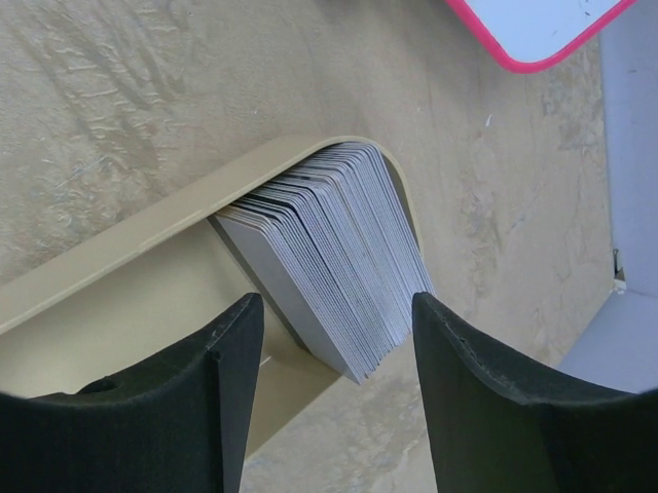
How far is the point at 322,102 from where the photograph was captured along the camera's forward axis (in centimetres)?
20.9

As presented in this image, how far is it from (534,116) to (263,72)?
213 mm

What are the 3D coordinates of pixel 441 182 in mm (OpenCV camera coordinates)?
(69, -39, 272)

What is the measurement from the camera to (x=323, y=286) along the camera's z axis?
0.160 metres

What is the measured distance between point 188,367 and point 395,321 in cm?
11.6

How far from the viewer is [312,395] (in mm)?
195

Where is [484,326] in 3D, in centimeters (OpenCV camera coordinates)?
(12.1, 6.2, 34.2)

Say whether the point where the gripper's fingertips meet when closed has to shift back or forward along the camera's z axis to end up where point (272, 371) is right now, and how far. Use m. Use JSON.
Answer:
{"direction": "forward", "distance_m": 0.063}

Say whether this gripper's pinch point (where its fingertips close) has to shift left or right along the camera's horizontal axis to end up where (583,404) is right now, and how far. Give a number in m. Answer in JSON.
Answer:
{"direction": "right", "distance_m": 0.023}

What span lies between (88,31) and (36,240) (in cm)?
7.3

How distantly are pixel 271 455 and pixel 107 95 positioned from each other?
0.642 feet

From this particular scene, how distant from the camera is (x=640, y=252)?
1.557 feet

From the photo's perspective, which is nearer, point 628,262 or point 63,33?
point 63,33

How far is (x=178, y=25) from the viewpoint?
166 mm

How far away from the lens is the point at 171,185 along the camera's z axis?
17.9 cm

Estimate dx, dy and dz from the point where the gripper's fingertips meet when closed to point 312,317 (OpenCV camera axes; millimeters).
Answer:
(-9, 9, 17)

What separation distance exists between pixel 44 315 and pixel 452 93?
23.0cm

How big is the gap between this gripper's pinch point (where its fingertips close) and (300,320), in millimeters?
37

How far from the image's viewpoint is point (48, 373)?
0.169m

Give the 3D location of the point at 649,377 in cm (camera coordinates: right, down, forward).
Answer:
(31.8, 13.0, 42.8)

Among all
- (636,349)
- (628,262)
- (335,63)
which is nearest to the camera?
(335,63)

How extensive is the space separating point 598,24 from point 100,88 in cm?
22.0

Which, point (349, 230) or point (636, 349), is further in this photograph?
point (636, 349)

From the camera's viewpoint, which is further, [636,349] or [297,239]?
[636,349]

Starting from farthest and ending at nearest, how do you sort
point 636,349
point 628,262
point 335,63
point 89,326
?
point 628,262, point 636,349, point 335,63, point 89,326

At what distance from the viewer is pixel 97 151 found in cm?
16.1

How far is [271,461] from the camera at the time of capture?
246 millimetres
